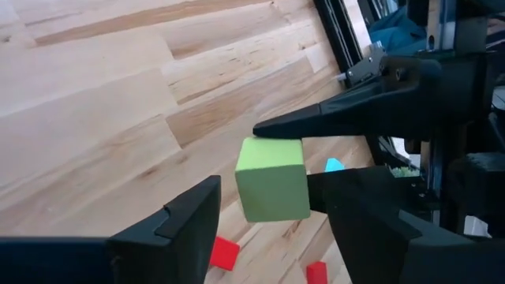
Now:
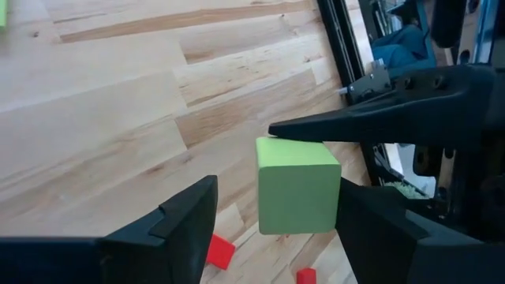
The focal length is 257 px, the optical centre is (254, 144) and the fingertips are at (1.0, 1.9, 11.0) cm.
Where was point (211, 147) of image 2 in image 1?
[207, 144]
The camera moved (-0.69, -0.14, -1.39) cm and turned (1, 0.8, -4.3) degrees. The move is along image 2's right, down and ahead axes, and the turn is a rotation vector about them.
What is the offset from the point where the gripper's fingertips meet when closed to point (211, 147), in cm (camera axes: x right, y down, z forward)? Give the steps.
Match in image 1: (207, 144)
Lens distortion: small
Without the rotation = (207, 144) rotated by (-1, -0.8, 4.3) degrees = (203, 145)
Disparity in x = 203 - 211 = -8 px, too small to triangulate
Estimated depth ≈ 30.6 cm
Right of the camera = (x - centre x) × depth / focal length = (211 - 254) × 30.6 / 257 = -5.1 cm
Down from the camera = (y - centre y) × depth / focal length = (147 - 144) × 30.6 / 257 = 0.4 cm
Offset = (right, down, depth) - fingertips = (-5.1, 0.4, 30.6) - (1.0, 1.9, 11.0) = (-6.1, -1.5, 19.6) cm
Between the fingers? no
